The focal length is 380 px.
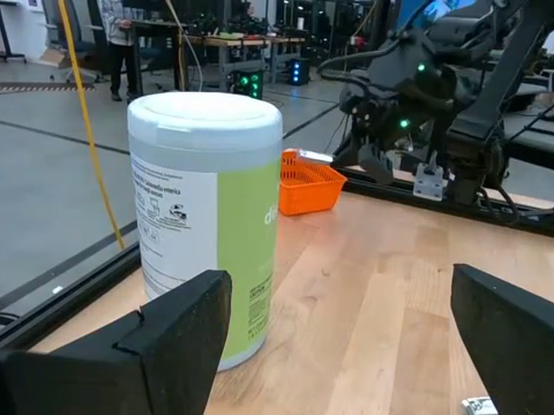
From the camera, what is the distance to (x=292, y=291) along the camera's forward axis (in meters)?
0.425

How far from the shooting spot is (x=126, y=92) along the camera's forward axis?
490.3 centimetres

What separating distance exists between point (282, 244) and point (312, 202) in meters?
0.103

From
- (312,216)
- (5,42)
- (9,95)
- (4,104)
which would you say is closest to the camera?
(312,216)

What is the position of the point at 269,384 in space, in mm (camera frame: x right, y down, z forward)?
(-6, 149, 314)

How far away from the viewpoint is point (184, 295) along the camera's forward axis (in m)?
0.083

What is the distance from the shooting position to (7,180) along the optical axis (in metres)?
2.571

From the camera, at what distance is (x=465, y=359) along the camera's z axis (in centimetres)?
34.4

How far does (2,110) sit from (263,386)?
4.771m

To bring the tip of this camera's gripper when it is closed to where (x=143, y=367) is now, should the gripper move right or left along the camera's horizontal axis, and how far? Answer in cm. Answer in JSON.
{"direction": "left", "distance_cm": 4.0}

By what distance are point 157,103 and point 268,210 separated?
0.349 feet

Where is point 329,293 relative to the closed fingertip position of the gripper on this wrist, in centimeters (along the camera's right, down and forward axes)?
(4.2, 7.8, 31.5)

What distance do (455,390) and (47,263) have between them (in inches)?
75.78

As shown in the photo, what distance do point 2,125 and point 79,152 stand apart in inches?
43.15

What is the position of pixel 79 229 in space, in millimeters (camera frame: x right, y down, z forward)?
(-1059, 122, 2085)

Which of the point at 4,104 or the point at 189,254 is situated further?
the point at 4,104

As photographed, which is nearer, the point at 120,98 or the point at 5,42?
the point at 120,98

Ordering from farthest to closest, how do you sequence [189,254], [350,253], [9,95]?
[9,95], [350,253], [189,254]

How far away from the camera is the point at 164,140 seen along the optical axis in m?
0.231

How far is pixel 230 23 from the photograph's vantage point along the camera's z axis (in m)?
4.431

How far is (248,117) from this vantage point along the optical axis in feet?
0.815

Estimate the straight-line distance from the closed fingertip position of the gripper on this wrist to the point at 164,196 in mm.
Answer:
168

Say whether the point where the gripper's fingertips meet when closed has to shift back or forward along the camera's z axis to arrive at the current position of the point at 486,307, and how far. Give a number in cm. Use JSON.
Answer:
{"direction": "back", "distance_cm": 2.5}

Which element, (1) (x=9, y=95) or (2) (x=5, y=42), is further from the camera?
(2) (x=5, y=42)

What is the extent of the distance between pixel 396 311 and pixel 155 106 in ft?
1.030

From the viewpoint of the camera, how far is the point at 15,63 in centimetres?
580.3

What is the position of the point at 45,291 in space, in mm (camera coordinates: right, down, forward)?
(-967, 352, 1632)
